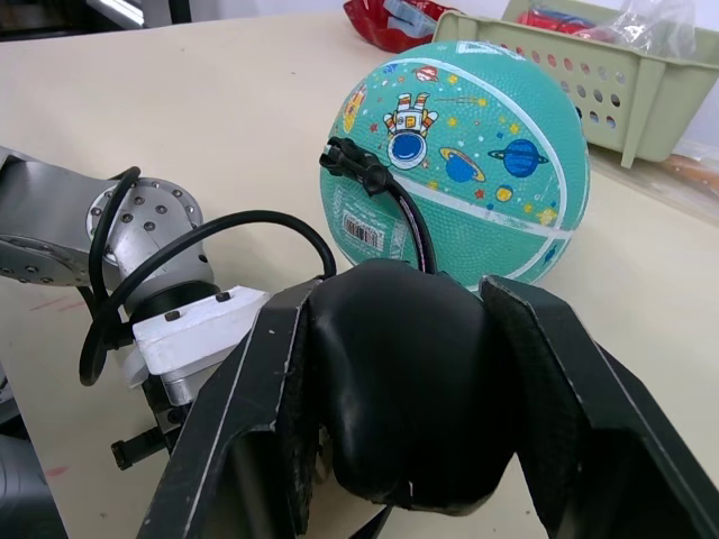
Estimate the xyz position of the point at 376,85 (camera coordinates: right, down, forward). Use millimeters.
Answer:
(9, -107, 261)

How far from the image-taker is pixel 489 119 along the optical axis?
23.1 cm

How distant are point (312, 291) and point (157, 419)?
0.150 metres

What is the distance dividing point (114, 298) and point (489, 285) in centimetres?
17.3

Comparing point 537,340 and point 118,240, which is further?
point 118,240

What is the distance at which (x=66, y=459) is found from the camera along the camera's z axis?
0.220 metres

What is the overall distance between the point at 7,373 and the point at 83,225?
4.26 inches

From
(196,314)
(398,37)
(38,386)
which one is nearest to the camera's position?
(196,314)

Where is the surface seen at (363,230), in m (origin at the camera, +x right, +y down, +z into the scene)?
(0.001, -0.021, 0.263)

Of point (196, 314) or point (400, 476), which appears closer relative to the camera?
point (400, 476)

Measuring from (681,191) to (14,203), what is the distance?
58.5 centimetres

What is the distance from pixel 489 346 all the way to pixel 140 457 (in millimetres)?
203

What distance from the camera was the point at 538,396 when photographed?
2.67 inches

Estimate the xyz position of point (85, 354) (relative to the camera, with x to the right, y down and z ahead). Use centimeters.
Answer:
(-12.2, 3.9, 19.3)

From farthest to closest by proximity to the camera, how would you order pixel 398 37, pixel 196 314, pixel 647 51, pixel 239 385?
pixel 398 37 > pixel 647 51 > pixel 196 314 > pixel 239 385

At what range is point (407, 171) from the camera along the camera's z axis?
237 millimetres

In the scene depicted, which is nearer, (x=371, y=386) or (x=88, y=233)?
(x=371, y=386)

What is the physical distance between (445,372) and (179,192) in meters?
0.217

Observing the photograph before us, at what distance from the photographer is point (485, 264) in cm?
24.8

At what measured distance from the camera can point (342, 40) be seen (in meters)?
0.733

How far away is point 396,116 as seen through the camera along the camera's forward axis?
243 mm

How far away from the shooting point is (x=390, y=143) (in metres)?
0.241

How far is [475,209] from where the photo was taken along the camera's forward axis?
9.25 inches
